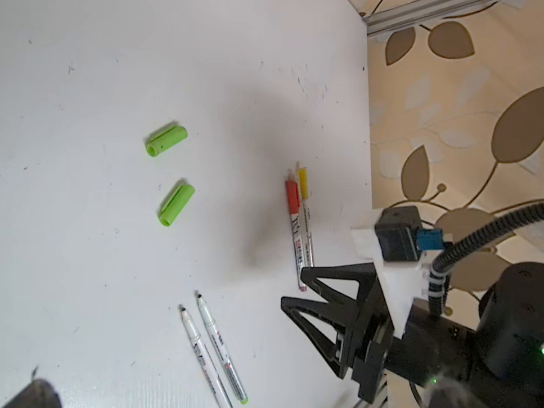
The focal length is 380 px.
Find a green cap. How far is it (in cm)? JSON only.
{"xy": [169, 212], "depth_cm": 31.4}
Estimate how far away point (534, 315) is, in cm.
24.5
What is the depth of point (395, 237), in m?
0.290
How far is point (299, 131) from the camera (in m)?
0.524
